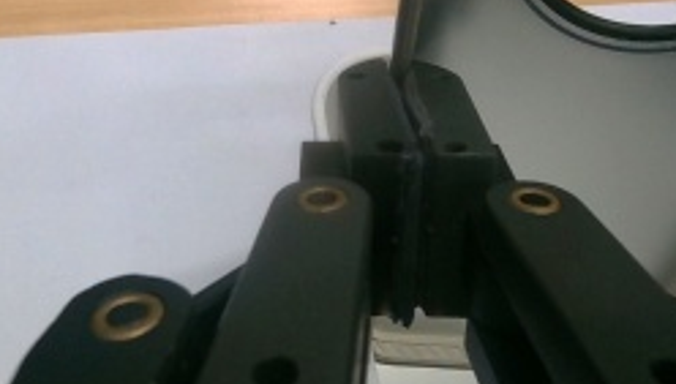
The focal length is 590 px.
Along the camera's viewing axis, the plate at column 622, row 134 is 138 mm out.
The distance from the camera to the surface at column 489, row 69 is 123 mm.
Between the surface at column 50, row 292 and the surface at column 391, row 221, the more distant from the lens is the surface at column 50, row 292.
